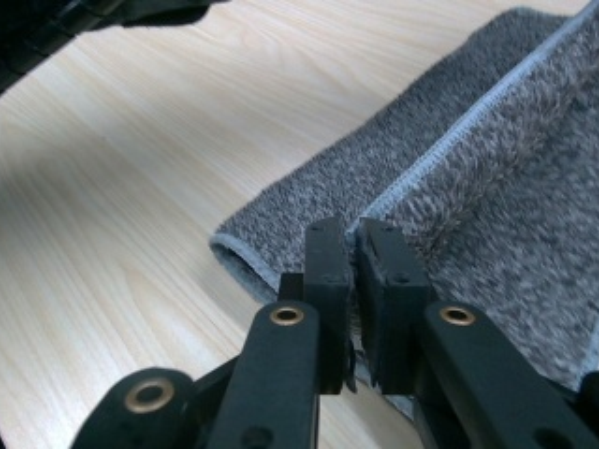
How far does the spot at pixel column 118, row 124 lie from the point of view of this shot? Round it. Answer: Approximately 26cm.
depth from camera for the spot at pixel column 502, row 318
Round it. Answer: Approximately 16cm.
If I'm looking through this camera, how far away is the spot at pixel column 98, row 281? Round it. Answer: Approximately 19cm.
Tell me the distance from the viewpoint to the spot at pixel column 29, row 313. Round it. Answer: Approximately 18cm.
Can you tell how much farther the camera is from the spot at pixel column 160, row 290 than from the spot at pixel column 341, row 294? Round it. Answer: Approximately 11cm.
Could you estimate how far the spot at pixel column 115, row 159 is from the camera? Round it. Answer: Approximately 24cm.
